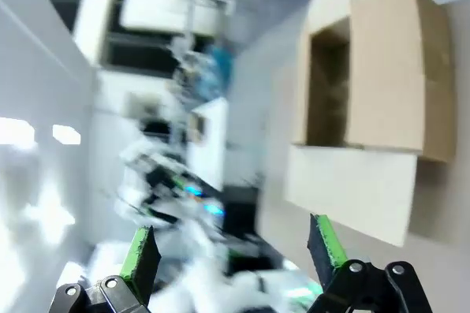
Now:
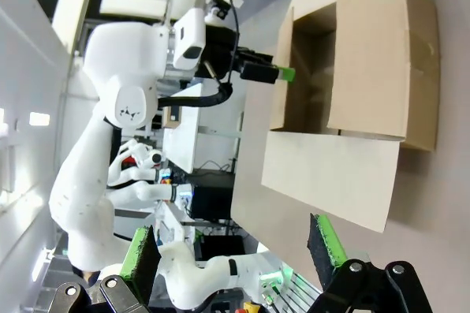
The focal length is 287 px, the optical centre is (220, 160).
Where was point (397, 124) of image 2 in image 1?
[415, 137]
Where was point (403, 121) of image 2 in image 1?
[420, 134]
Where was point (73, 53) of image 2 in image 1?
[96, 66]
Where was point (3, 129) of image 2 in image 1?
[31, 146]
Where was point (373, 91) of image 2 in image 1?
[389, 105]
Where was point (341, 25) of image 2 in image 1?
[355, 37]
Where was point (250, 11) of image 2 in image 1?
[270, 23]
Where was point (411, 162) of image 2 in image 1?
[430, 174]
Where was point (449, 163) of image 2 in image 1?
[467, 174]
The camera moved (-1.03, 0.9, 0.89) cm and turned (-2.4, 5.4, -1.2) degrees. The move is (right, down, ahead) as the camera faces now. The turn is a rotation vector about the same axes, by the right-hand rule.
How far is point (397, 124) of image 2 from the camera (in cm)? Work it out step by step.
Match in image 1: (415, 137)
Lens distortion: too large to triangulate
Depth ≈ 32.0 cm
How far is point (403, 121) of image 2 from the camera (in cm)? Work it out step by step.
Match in image 1: (420, 134)
Lens distortion: too large to triangulate
Depth ≈ 31.3 cm
